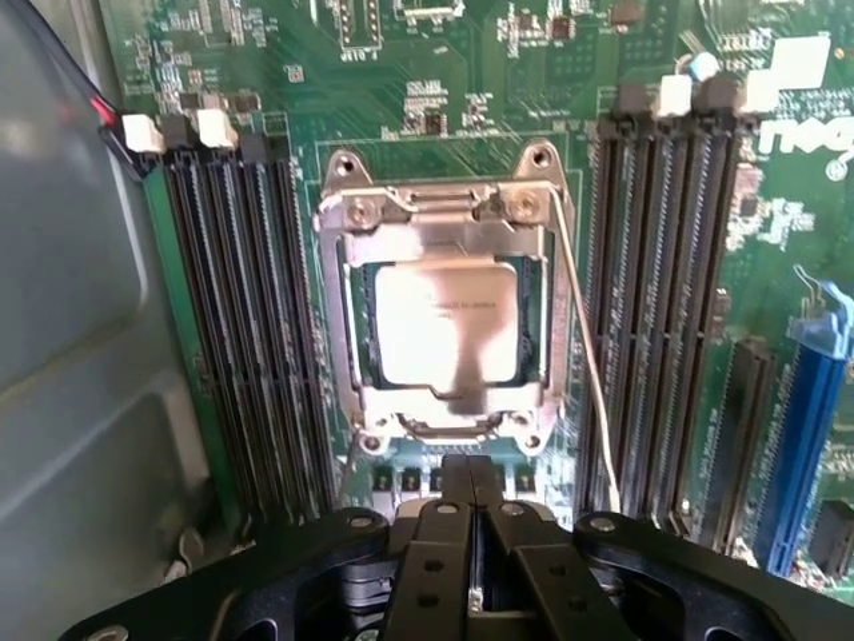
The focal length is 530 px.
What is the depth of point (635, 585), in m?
0.095
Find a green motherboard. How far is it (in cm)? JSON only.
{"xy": [431, 87], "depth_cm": 14.5}
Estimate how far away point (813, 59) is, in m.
0.137
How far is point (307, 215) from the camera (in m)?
0.160
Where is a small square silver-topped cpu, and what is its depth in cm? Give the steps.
Position in the image: (446, 313)
Edges: (378, 328), (518, 322)
Size in the image = √((518 - 378)² + (328 - 322)²) = 140 px
Real size ≈ 4.3 cm
Depth = focal length · real size / size in the image = 530 · 4.3 / 140 = 16.3 cm
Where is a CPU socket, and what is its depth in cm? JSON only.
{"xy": [446, 286], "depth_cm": 15.8}
